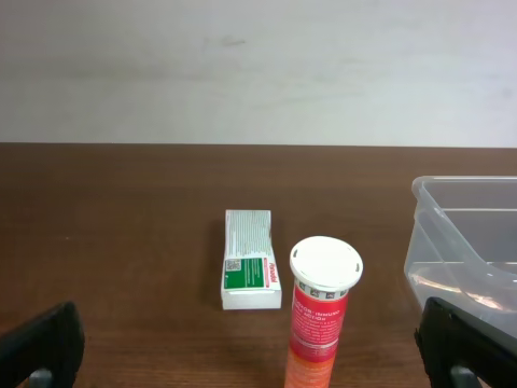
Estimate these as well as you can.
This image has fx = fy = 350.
Is the green-and-white box seen at <251, 289> more than 3 in wide, edge to edge? no
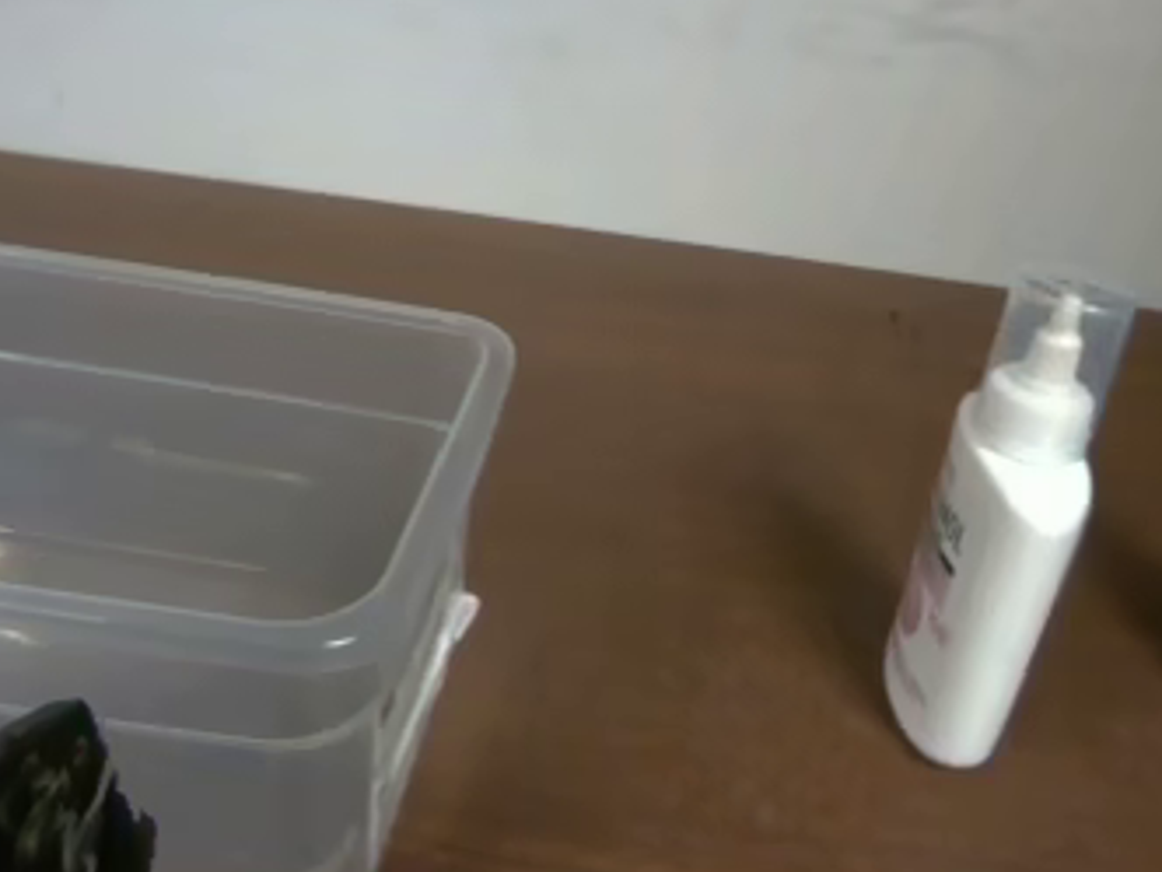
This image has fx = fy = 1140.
Is the white bottle seen at <1009, 506> more than 3 in wide, edge to edge? no
